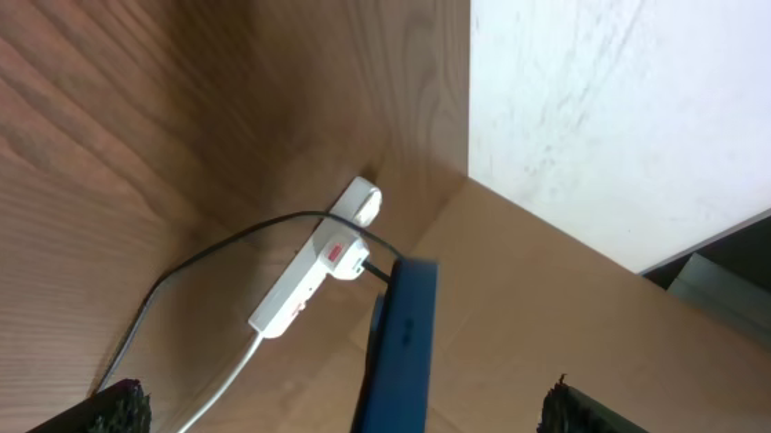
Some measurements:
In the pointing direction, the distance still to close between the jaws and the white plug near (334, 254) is 35.1 cm.
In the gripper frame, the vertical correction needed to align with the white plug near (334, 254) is 14.2 cm down.
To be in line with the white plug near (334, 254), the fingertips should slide 1.8 cm left.
